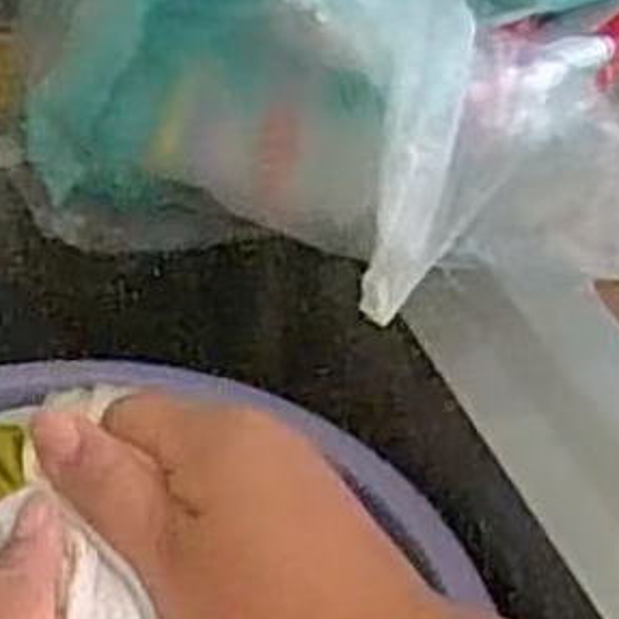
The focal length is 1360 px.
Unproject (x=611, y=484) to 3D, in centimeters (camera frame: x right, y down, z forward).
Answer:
(10.5, 6.1, 46.8)

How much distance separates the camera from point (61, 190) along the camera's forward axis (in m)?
0.575

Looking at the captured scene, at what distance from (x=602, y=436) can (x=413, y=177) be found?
0.378 feet

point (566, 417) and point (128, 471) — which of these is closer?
point (128, 471)

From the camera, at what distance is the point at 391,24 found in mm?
443

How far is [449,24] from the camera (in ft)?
1.509

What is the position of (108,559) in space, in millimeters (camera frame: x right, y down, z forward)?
(-52, 65, 354)

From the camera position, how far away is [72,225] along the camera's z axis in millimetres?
588

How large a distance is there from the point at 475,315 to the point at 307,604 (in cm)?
20.1

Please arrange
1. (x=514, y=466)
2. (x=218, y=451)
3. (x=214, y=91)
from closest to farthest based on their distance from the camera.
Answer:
(x=218, y=451)
(x=514, y=466)
(x=214, y=91)

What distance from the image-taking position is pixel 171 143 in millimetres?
538

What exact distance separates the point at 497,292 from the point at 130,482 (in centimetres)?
20.7

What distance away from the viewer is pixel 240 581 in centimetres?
35.2

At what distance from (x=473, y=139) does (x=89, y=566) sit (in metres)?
0.215

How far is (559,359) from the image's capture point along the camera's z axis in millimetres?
506

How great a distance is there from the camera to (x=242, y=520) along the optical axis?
1.172 feet

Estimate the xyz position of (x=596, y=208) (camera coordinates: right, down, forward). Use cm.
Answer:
(11.7, -4.1, 55.0)

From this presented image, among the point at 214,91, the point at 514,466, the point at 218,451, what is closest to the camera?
the point at 218,451

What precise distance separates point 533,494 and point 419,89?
144 millimetres

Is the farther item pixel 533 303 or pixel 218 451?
pixel 533 303

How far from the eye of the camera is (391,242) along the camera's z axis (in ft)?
1.549

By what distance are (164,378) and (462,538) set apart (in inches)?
5.97

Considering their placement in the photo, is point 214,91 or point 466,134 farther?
point 214,91
